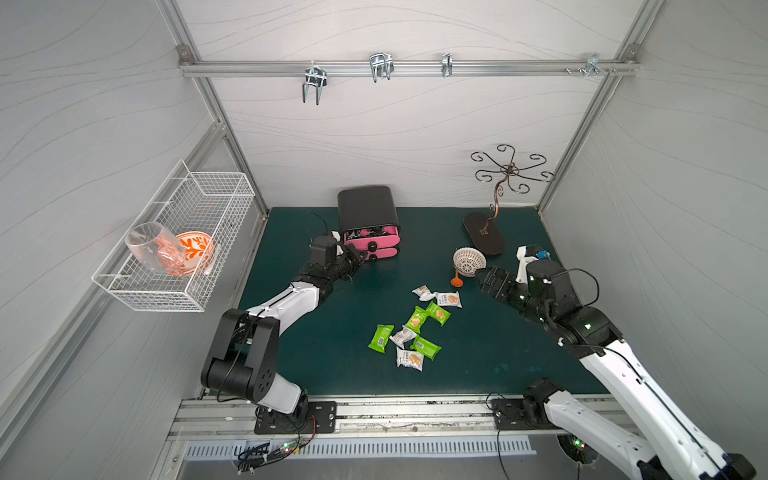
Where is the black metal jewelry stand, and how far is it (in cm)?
(489, 242), 111.0 cm
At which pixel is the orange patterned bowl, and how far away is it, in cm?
(199, 247), 68.8 cm
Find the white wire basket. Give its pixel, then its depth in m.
(192, 223), 0.763 m
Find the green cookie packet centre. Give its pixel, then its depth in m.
(415, 322), 0.907 m
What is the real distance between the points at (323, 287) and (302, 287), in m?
0.06
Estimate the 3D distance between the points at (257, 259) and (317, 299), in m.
0.54
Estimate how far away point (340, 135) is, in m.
1.02
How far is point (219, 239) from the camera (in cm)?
66.4
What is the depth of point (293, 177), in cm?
116.3
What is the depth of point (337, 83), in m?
0.88
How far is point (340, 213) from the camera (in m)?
1.01
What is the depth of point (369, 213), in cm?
101.2
